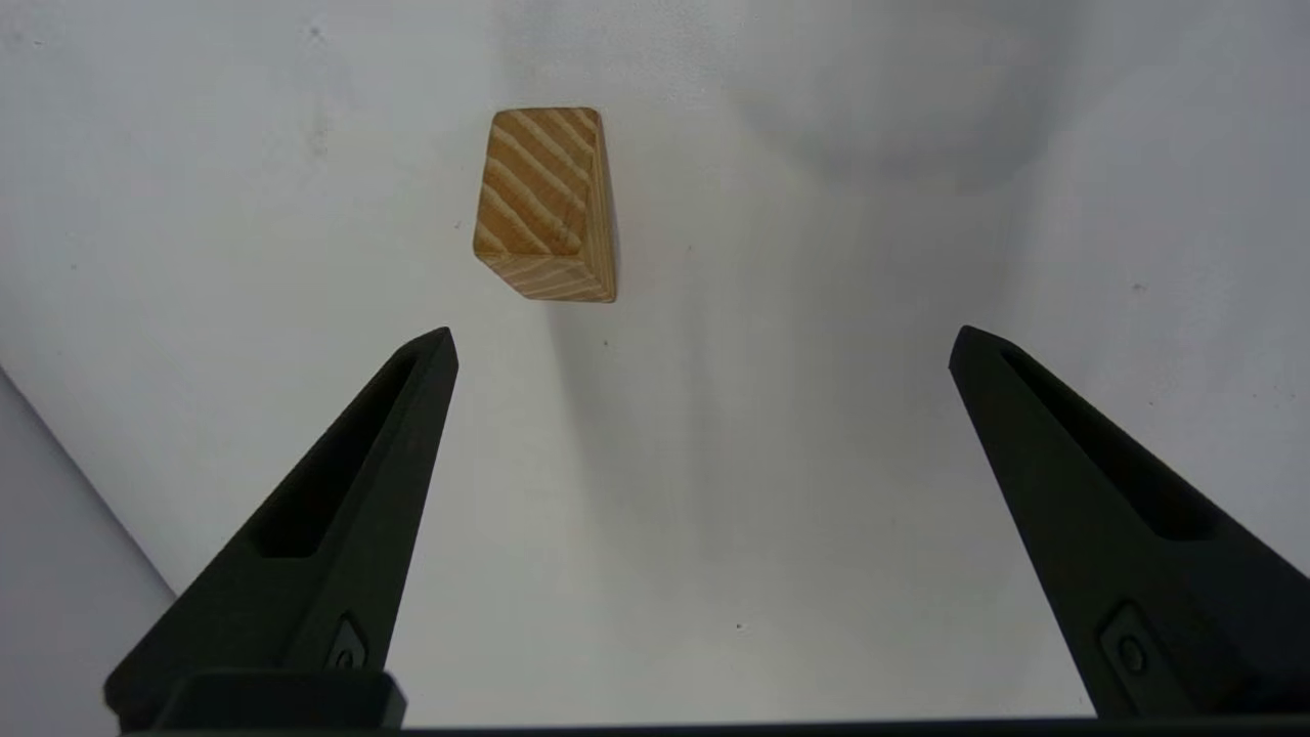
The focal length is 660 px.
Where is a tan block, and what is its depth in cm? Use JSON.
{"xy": [543, 242], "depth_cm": 13.9}
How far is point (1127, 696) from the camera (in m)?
0.077
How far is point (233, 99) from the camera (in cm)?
15.7
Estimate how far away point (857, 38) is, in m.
0.126
